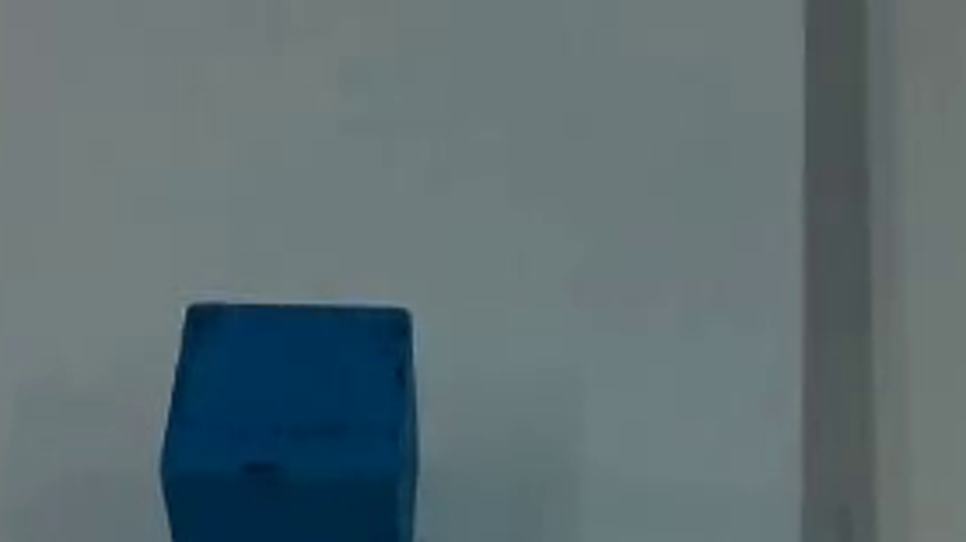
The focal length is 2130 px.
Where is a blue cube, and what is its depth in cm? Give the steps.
Location: (292, 445)
Opposite edges: (162, 461), (414, 461)
Apparent size = 414 - 162 = 252 px
Real size ≈ 5.1 cm
Distance from the camera = focal length × real size / apparent size = 2130 × 5.1 / 252 = 43.1 cm
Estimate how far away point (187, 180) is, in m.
0.56
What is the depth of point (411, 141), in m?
0.56
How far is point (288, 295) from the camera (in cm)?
52.8
